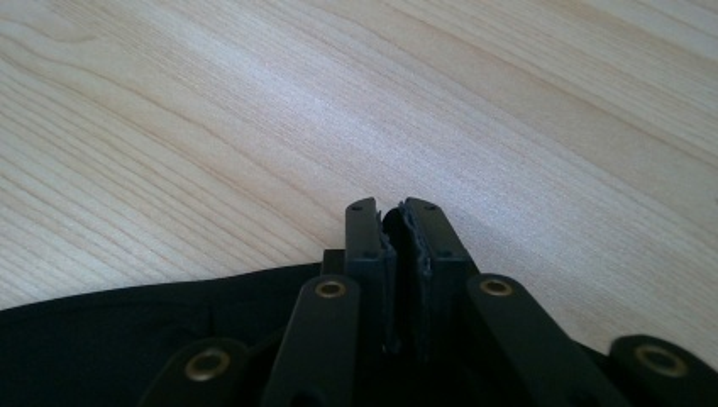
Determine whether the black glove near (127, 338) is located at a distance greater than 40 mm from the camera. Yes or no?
Yes
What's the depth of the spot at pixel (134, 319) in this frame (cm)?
9.0 cm
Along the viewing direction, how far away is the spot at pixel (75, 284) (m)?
0.117 m
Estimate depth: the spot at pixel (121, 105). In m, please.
0.130 m
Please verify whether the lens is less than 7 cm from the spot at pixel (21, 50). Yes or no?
No
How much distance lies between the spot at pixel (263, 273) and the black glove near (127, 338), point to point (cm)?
3.6 cm
